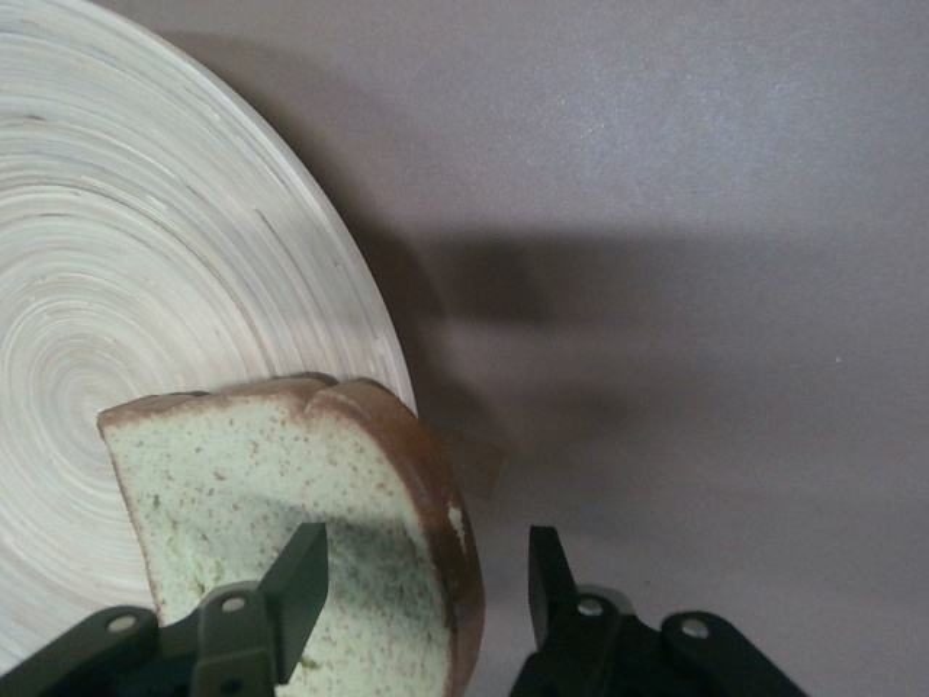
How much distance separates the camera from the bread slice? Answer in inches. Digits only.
7.1

